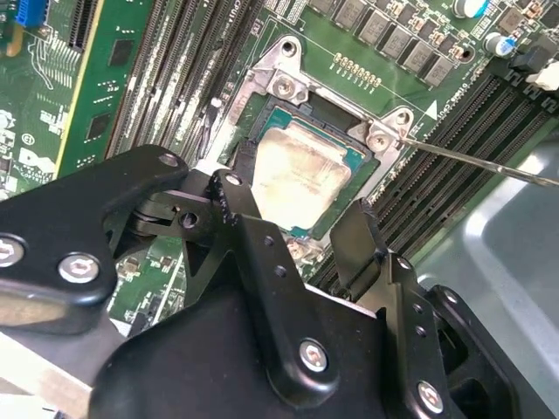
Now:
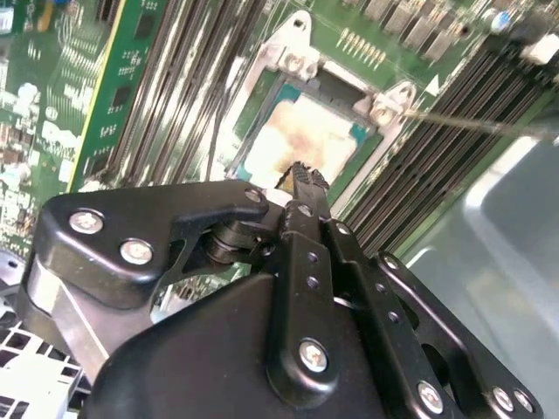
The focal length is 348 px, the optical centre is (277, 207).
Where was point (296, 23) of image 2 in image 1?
[285, 48]
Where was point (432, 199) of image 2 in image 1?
[432, 225]
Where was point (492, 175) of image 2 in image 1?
[492, 201]
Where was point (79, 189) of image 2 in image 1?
hidden
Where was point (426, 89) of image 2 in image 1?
[426, 113]
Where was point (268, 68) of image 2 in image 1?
[256, 93]
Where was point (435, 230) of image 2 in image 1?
[434, 256]
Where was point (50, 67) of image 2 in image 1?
[24, 92]
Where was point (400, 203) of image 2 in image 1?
[397, 229]
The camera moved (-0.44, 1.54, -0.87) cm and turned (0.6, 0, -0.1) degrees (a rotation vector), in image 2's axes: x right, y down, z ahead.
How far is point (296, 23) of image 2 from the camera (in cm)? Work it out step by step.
Match in image 1: (285, 48)
Lens distortion: small
Without the rotation = (285, 48) rotated by (-0.6, 0, 0.1) degrees = (285, 52)
Parallax in y = 52 − 23 = 29 px
Pixels from centre = 52 − 207 = -155 px
Depth = (focal length × move down − pixels from centre × move ahead) / parallax = (348 × 1.54 − (-155) × (-0.87)) / 29 = (535.92 − 134.85) / 29 = 401.07 / 29 = 13.8 cm
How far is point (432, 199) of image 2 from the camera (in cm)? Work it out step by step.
Match in image 1: (432, 225)
Lens distortion: small
Without the rotation = (432, 225) rotated by (-0.6, 0, 0.1) degrees = (432, 229)
Parallax in y = 229 − 199 = 30 px
Pixels from centre = 229 − 207 = 22 px
Depth = (focal length × move down − pixels from centre × move ahead) / parallax = (348 × 1.54 − 22 × (-0.87)) / 30 = (535.92 − (-19.14)) / 30 = 555.06 / 30 = 18.5 cm
